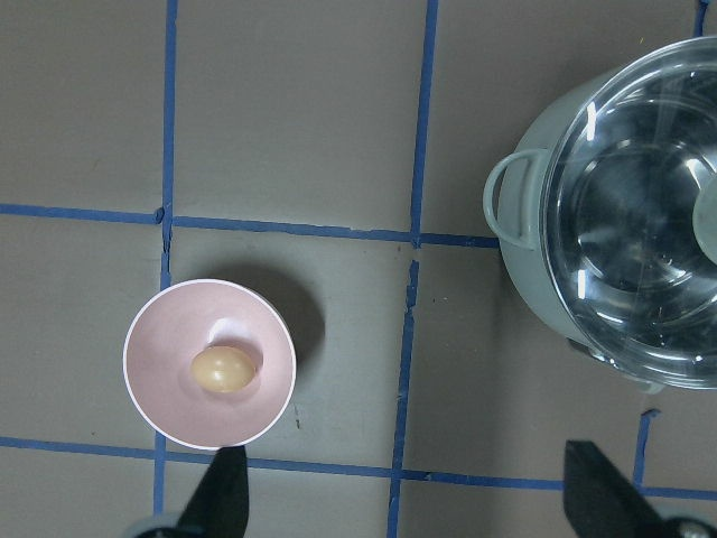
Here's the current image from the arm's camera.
1. How much is the width of the egg near (222, 368)? Use a full sentence.
The width across the egg near (222, 368) works out to 60 millimeters.
2. Work out how far the lid near (639, 224) is from the camera's viewpoint. Use a full sentence.
Relative to the camera, the lid near (639, 224) sits at a depth of 448 millimeters.
3. distance camera the egg near (222, 368)
Use a full sentence.
By my estimate, the egg near (222, 368) is 477 millimeters from the camera.
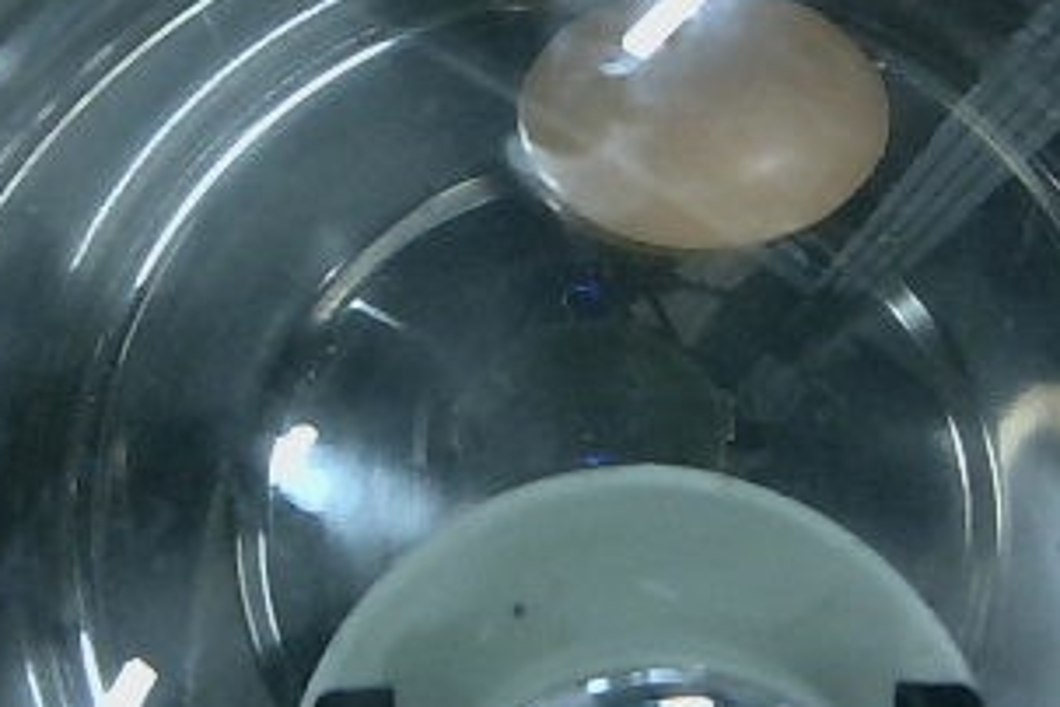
4. Work out how far the lid near (26, 407) is from the camera's viewpoint. Use a full sentence.
Relative to the camera, the lid near (26, 407) sits at a depth of 237 millimeters.
5. distance camera the egg near (697, 117)
Use a full sentence.
By my estimate, the egg near (697, 117) is 263 millimeters from the camera.
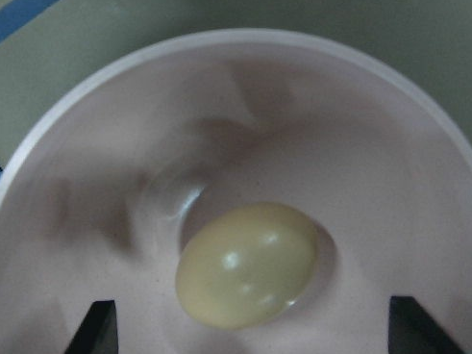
6. Work out how far the pink bowl near (96, 159) is from the camera's viewpoint. Use a full sentence.
Relative to the camera, the pink bowl near (96, 159) sits at a depth of 150 millimeters.
7. distance camera the tan egg near (248, 264)
Use a full sentence.
By my estimate, the tan egg near (248, 264) is 161 millimeters from the camera.
